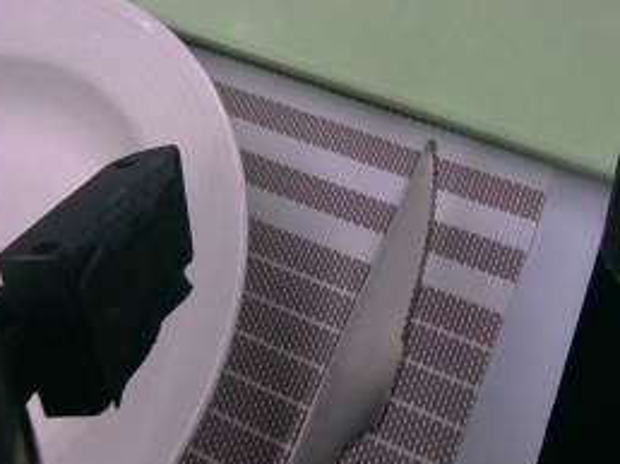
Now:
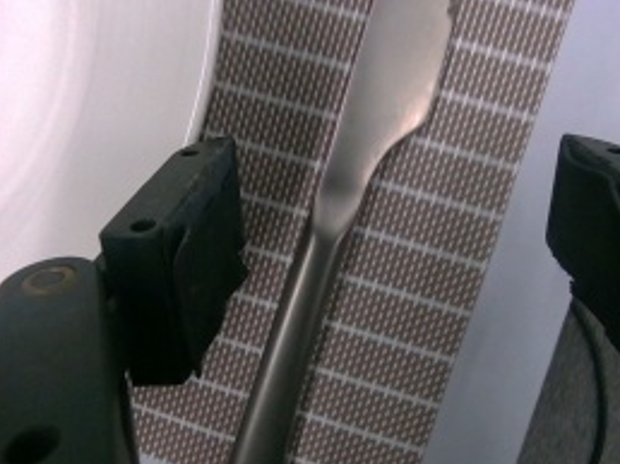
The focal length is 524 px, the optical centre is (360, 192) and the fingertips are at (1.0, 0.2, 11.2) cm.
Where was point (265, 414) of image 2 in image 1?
out of view
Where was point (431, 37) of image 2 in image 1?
[387, 353]
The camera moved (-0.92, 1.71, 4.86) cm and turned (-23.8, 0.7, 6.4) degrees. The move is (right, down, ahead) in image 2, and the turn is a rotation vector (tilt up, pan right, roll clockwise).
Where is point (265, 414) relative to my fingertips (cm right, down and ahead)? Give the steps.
In image 1: out of view, so can't triangulate
Depth by eye ~ 13.7 cm
Right of the camera = (x - centre x) * depth / focal length = (265 - 360) * 13.7 / 524 = -2.5 cm
Down from the camera = (y - centre y) * depth / focal length = (414 - 192) * 13.7 / 524 = 5.8 cm
Offset = (right, down, depth) - fingertips = (-2.5, 5.8, 13.7) - (1.0, 0.2, 11.2) = (-3.5, 5.6, 2.5) cm
If I closed now, would that point be between the fingertips? no
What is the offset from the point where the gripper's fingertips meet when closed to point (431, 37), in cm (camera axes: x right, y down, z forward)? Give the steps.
In image 1: (387, 353)
Lens distortion: small
Corrected for the turn = (387, 353) rotated by (23.8, -0.7, -6.4) degrees = (385, 127)
Shift in y = 127 - 37 = 90 px
Pixels from centre = 127 - 192 = -65 px
Depth = (focal length * move down - pixels from centre * move ahead) / shift = (524 * 1.71 - (-65) * 4.86) / 90 = (896.04 - (-315.9)) / 90 = 1211.94 / 90 = 13.5 cm
Right of the camera = (x - centre x) * depth / focal length = (431 - 360) * 13.5 / 524 = 1.8 cm
Down from the camera = (y - centre y) * depth / focal length = (37 - 192) * 13.5 / 524 = -4.0 cm
Offset = (right, down, depth) - fingertips = (1.8, -4.0, 13.5) - (1.0, 0.2, 11.2) = (0.8, -4.2, 2.3) cm
If I closed now, would that point be between the fingertips? no
